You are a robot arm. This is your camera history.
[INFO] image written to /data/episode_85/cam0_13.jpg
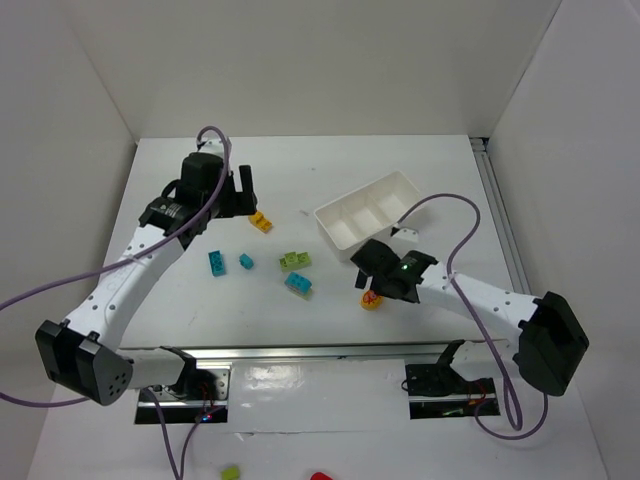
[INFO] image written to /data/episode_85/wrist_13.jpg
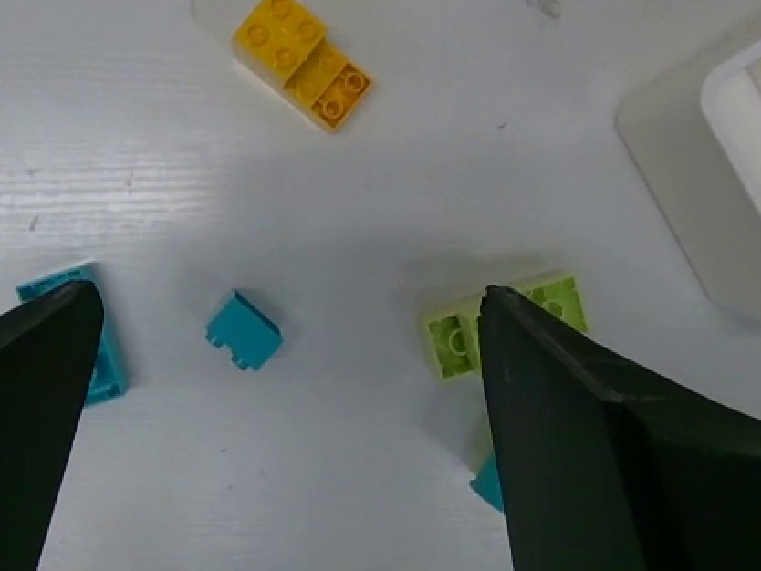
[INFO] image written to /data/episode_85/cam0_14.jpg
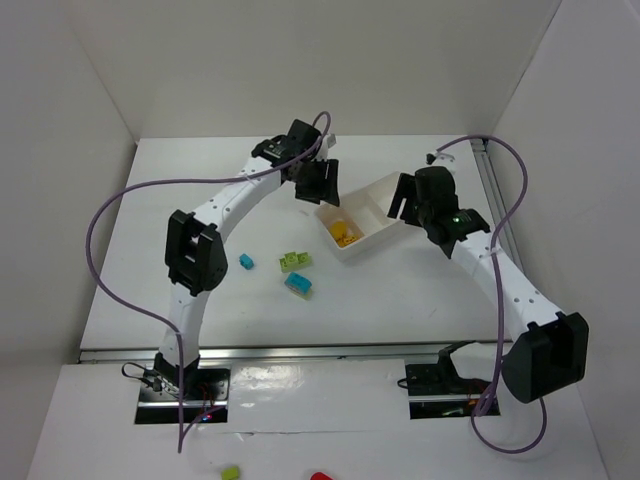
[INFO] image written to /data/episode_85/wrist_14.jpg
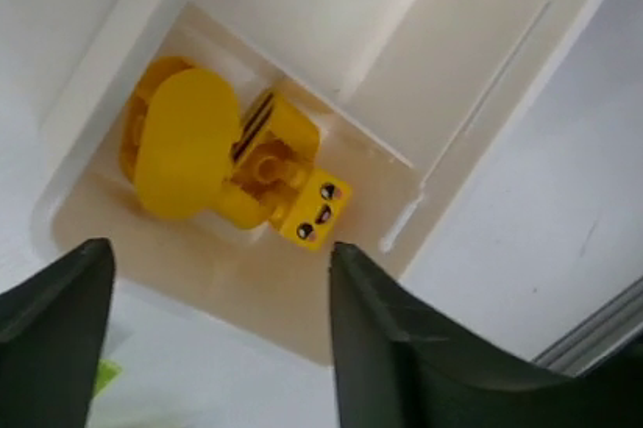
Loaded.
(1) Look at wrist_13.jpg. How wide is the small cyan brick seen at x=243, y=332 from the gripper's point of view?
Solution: 32 millimeters.
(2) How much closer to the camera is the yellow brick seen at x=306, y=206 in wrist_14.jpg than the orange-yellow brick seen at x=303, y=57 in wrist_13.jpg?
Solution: 51 millimeters.
